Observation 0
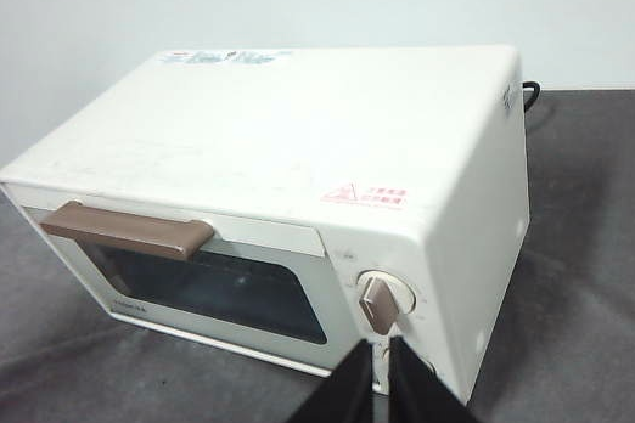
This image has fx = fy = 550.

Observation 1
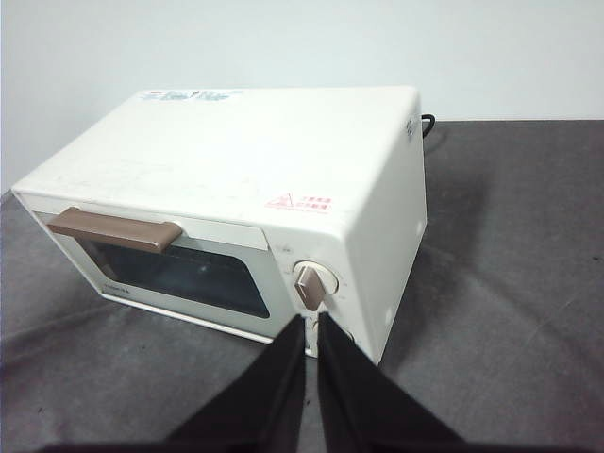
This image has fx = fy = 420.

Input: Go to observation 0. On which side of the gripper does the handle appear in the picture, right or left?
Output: Left.
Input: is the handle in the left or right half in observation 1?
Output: Left.
